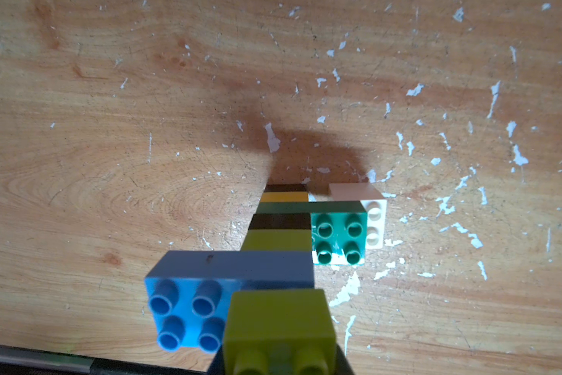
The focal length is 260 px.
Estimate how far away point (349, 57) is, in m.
0.167
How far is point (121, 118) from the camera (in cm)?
18.7
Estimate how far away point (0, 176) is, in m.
0.206
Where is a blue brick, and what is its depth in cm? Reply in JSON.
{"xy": [192, 281], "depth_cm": 8.3}
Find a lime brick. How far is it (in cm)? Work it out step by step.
Position in the image: (278, 348)
Opposite edges: (224, 361), (335, 357)
Size in pixels = √((335 − 224)² + (361 − 357)²) = 111 px
Real size ≈ 2.7 cm
Distance from the camera = focal length × real size / size in pixels = 260 × 2.7 / 111 = 6.3 cm
